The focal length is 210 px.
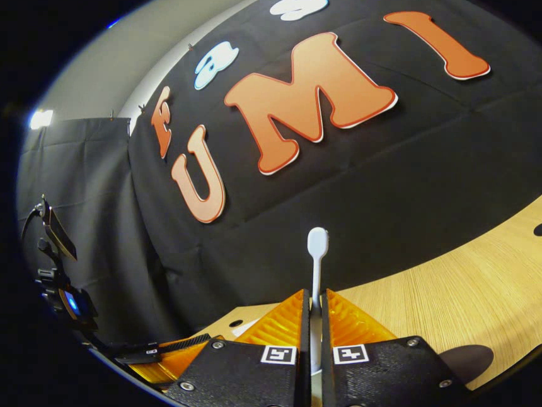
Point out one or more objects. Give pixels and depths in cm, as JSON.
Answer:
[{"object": "toothbrush", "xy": [317, 248], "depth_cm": 15.2}]

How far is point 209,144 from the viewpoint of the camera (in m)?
0.599

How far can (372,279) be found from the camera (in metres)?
0.405

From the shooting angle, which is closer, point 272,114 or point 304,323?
point 304,323

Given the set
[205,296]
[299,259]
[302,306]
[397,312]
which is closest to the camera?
[302,306]

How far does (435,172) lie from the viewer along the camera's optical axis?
0.288 meters

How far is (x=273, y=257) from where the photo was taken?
539 millimetres

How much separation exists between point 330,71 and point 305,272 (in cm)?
56.2

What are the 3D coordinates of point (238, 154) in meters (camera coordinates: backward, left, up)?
(-0.537, 0.093, 0.150)

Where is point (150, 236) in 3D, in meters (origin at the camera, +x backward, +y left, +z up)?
(-0.904, 0.644, -0.187)

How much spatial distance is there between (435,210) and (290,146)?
1.176ft

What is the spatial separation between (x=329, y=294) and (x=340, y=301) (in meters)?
0.014

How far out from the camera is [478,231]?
0.251 meters

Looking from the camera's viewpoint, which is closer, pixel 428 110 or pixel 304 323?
pixel 304 323

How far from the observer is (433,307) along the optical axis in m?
0.193

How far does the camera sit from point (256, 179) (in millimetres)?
518

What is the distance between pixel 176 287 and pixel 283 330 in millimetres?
845

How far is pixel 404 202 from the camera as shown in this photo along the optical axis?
33.7 cm
